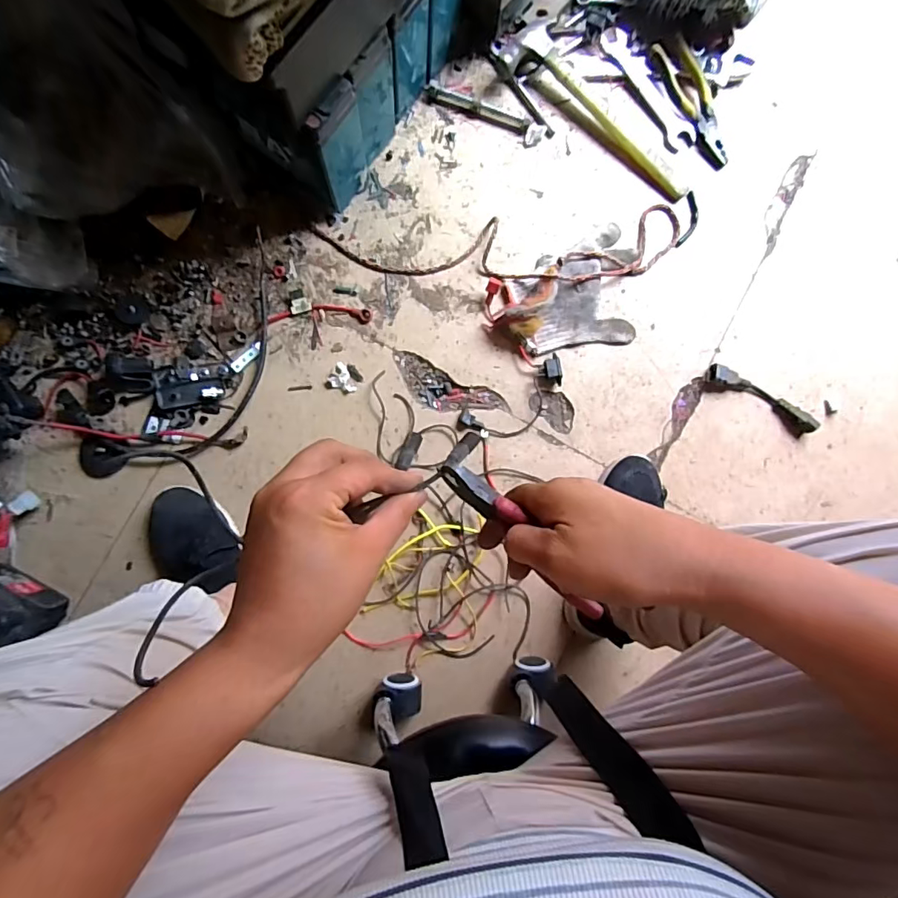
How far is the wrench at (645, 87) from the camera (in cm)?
73.6
